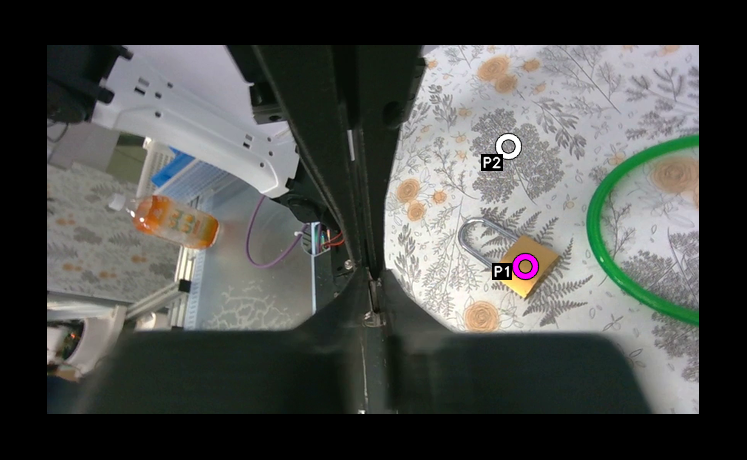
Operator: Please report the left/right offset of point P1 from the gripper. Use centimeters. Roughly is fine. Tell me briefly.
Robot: It comes to 16 centimeters right.
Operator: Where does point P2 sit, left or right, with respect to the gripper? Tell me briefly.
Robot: From what I can see, right.
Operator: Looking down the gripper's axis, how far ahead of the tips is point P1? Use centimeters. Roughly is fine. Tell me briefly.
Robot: 12 centimeters ahead.
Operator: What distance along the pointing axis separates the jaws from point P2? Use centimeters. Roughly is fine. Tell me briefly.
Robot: About 28 centimeters, forward only.
